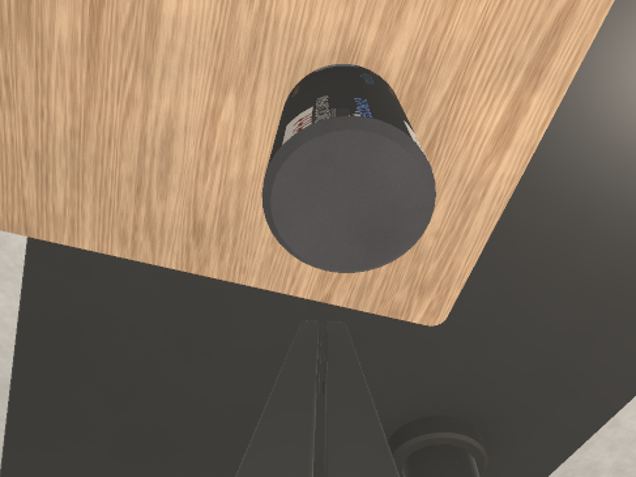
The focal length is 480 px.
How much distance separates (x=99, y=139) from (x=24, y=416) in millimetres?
293

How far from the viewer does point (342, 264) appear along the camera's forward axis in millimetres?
217

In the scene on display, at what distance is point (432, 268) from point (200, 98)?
197 mm

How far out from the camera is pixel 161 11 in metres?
0.264

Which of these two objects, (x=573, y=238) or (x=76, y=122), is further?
(x=573, y=238)

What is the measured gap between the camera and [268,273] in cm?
35.4

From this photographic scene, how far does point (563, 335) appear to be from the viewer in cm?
38.2

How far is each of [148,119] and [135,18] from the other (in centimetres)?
5.7

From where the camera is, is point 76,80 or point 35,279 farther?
point 35,279

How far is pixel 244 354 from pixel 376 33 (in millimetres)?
264

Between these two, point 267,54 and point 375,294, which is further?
point 375,294

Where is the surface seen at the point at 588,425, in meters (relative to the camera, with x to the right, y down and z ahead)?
(0.245, 0.170, 0.436)

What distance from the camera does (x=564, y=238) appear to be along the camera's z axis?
336 millimetres

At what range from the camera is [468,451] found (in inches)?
16.76

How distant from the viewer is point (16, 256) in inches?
43.00

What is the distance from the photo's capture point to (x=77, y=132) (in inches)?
11.84

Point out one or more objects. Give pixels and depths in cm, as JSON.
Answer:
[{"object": "can", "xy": [346, 173], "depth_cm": 19.4}]

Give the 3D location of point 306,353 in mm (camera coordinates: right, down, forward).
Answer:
(-3, 26, 110)
